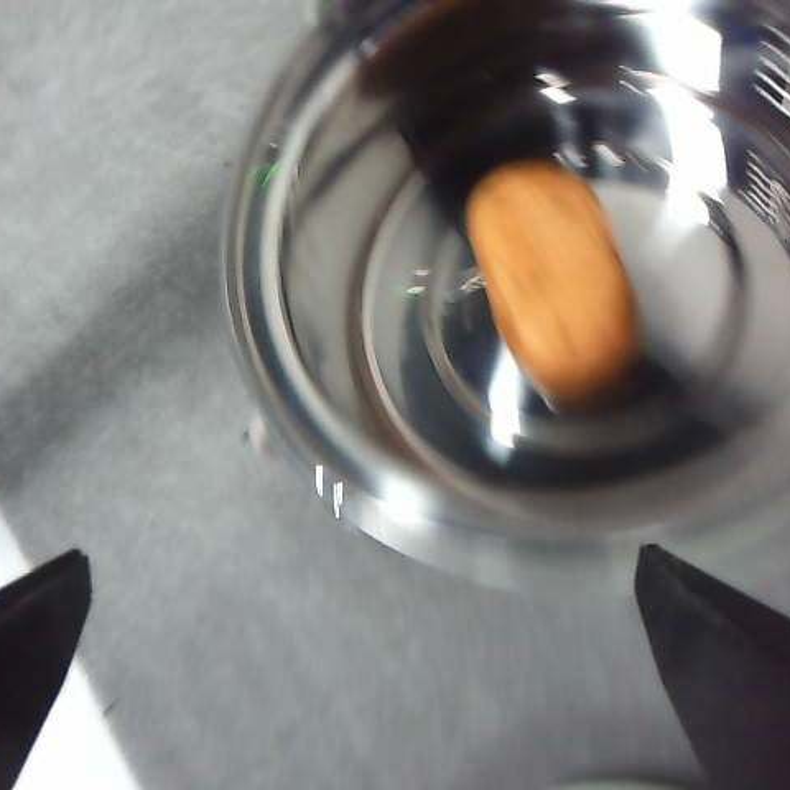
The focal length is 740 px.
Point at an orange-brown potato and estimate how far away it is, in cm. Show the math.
Pixel: (552, 280)
Edge pixels: (512, 163), (596, 397)
Apparent span = sqrt((596 - 512)^2 + (397 - 163)^2) = 249 px
Actual span: about 9.9 cm
Depth = focal length * actual span / apparent span = 740 * 9.9 / 249 = 29.4 cm
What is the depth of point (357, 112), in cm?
30.2
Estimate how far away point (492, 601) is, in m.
0.341
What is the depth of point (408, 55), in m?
0.298
